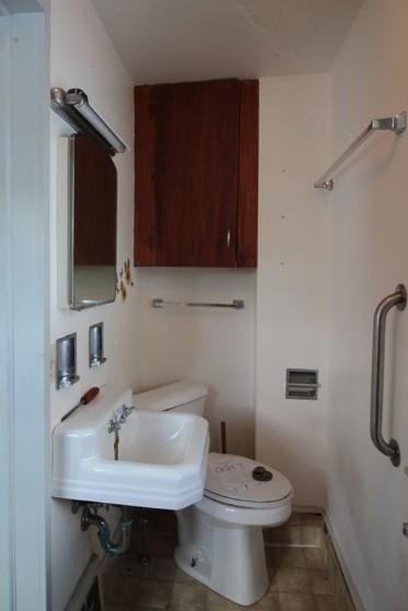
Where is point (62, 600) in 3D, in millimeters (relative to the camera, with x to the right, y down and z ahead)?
(-452, 937, 1119)

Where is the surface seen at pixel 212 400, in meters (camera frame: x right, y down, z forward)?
(0.05, 0.57, 2.12)

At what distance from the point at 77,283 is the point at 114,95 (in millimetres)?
990

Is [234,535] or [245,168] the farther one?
[245,168]

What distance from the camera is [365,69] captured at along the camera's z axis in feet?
4.22

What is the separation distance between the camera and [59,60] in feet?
3.39

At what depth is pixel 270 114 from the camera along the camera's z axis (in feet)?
5.98

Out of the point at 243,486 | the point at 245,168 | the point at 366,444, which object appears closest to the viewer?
the point at 366,444

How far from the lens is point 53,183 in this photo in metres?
1.03

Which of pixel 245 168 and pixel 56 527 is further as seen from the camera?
pixel 245 168

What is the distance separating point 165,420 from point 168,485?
0.45 meters

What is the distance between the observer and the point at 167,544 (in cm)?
183

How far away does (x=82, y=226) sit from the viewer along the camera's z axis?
1.18m

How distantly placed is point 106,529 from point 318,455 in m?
1.14

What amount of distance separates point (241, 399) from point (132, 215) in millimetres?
1242

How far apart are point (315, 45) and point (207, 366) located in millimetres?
1713

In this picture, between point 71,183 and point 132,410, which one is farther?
point 132,410

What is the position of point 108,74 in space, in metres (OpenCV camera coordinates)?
(-0.42, -1.01, 1.48)

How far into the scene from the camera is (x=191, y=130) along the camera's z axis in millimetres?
1838

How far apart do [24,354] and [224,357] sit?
4.34 ft

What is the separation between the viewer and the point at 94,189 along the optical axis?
4.12 feet

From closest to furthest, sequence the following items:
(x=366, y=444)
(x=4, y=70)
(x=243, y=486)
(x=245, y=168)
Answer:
(x=4, y=70) < (x=366, y=444) < (x=243, y=486) < (x=245, y=168)

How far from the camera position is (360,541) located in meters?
1.34
